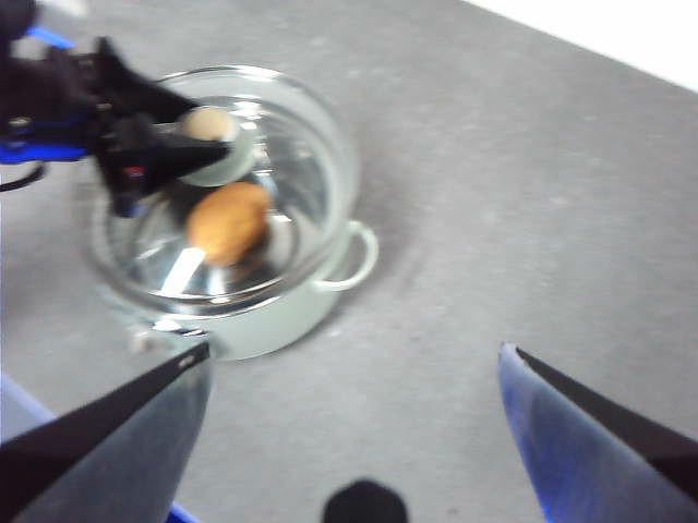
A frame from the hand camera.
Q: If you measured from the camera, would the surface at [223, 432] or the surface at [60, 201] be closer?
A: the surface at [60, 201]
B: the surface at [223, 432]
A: B: the surface at [223, 432]
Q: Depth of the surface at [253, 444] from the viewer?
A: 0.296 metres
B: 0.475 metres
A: B: 0.475 metres
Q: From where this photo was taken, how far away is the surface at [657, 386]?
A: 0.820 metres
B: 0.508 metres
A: B: 0.508 metres
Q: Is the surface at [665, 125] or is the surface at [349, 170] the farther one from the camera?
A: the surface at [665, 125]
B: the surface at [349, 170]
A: A: the surface at [665, 125]
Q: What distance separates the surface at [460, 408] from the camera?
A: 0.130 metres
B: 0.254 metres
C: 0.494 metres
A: C: 0.494 metres
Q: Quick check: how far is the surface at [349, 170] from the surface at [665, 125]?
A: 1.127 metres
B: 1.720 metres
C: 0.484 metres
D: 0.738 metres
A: C: 0.484 metres
